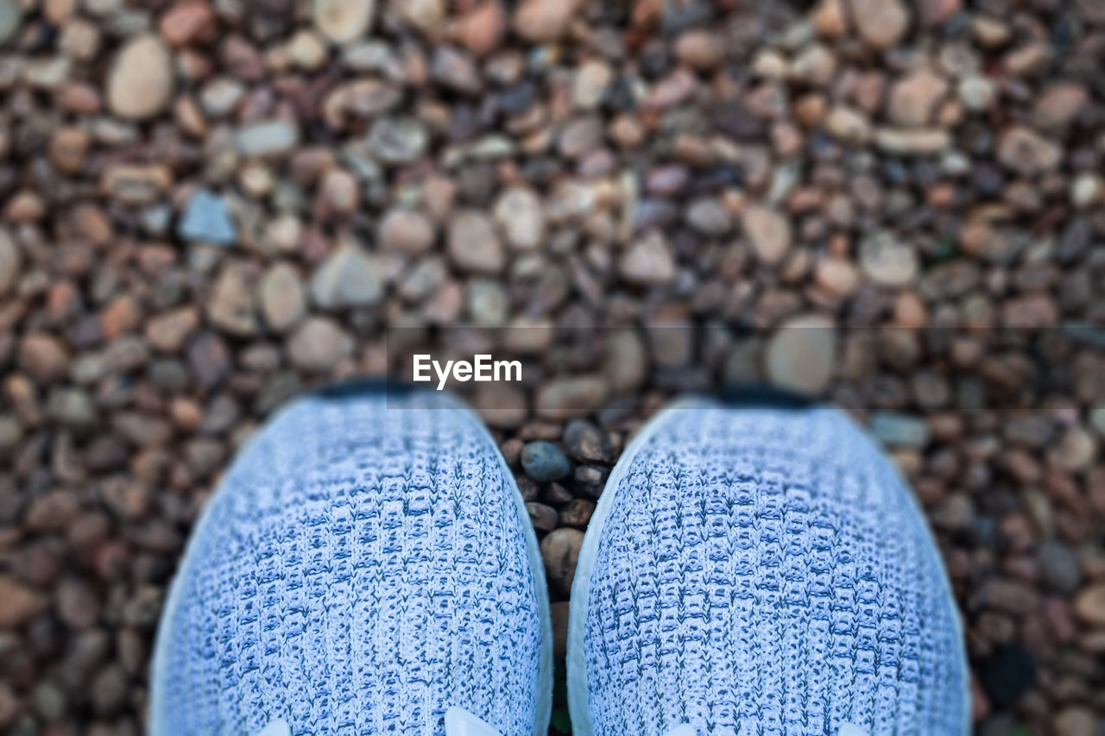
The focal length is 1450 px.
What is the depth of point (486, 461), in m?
0.37
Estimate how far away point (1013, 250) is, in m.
0.44
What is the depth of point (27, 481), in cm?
43.6
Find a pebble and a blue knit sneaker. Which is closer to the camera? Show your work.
Pebble: pixel (141, 78), depth: about 43.9 cm
Blue knit sneaker: pixel (760, 585), depth: about 36.0 cm
Compare the depths: 36.0 < 43.9
Closer: blue knit sneaker
